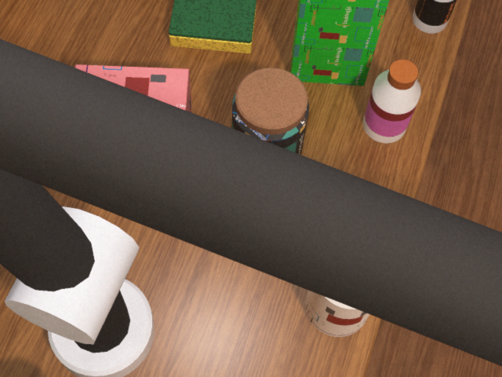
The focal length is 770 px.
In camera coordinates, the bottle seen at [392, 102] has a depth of 826 mm.
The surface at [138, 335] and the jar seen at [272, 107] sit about 266 mm from each other.
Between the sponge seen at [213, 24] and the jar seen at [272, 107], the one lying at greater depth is the sponge.
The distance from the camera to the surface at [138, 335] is 756 mm.
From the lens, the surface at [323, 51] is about 872 mm away.
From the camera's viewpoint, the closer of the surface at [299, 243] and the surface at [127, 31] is the surface at [299, 243].
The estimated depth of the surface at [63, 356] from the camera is 745 mm.
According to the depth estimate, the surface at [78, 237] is 581 mm from the camera.
